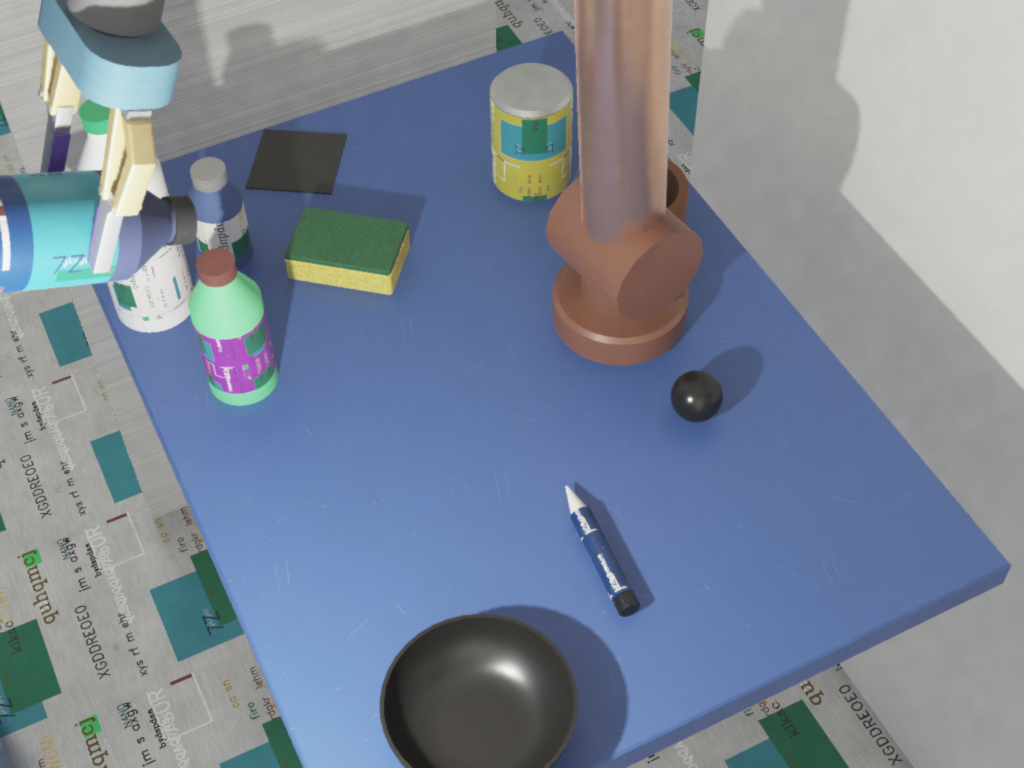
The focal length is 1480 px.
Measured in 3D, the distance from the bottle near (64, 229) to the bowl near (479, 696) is 45 cm.
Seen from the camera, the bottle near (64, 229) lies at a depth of 82 cm.
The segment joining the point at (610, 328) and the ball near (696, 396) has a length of 10 cm.
